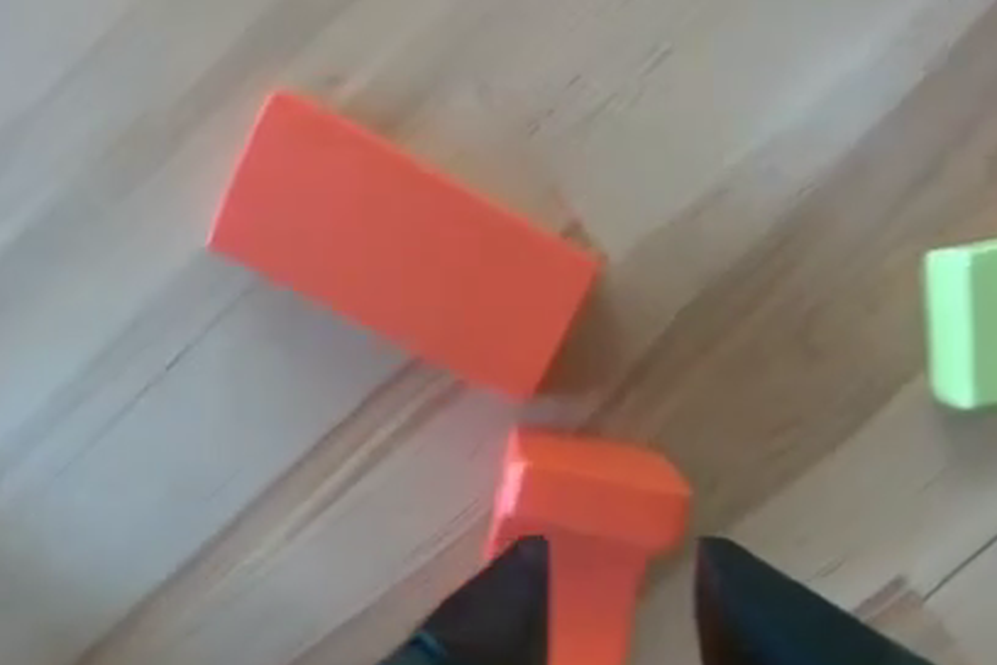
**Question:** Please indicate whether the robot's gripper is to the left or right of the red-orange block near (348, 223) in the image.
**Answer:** Right.

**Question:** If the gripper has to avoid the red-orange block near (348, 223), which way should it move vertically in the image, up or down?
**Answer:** Down.

